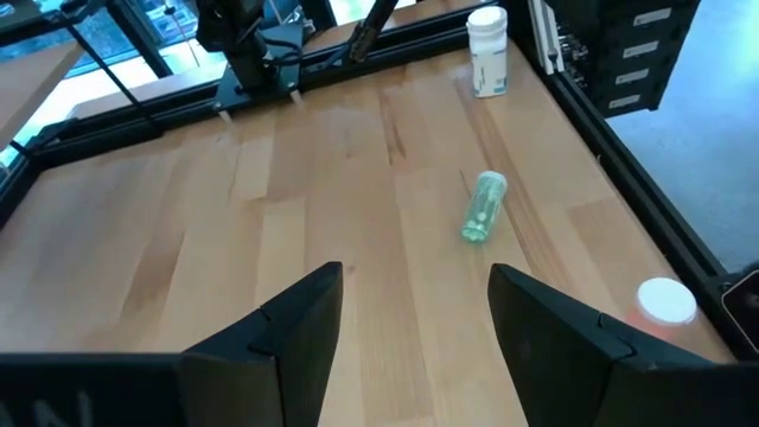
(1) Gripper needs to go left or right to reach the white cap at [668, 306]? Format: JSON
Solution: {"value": "right"}
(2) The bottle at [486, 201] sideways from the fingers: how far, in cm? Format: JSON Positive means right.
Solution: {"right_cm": 7.8}
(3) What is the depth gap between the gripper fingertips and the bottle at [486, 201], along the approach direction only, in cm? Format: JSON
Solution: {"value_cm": 21.7}
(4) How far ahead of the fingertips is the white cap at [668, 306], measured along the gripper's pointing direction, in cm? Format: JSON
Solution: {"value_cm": 7.8}
